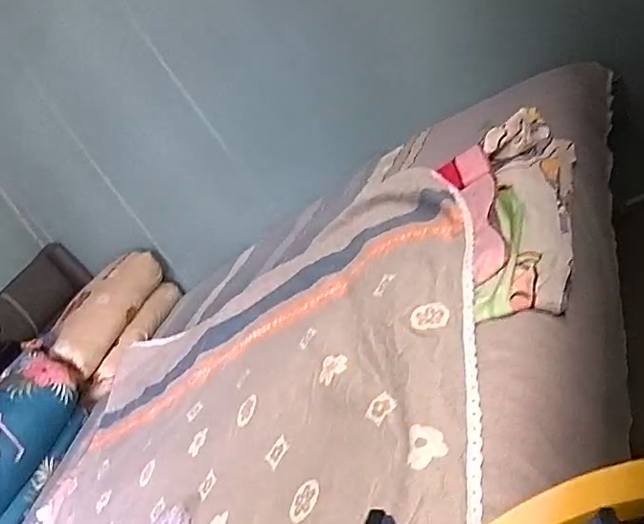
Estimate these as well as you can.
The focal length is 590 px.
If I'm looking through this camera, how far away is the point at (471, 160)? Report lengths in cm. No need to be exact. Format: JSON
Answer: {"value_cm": 94}
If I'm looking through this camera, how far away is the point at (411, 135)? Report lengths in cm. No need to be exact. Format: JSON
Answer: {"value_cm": 182}
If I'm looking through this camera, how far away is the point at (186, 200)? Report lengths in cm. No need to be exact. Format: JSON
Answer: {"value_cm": 231}
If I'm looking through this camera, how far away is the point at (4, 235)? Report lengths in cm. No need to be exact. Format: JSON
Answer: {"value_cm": 272}
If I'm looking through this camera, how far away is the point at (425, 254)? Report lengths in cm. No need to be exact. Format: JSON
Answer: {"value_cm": 73}
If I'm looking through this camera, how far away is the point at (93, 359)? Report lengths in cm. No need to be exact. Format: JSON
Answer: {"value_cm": 202}
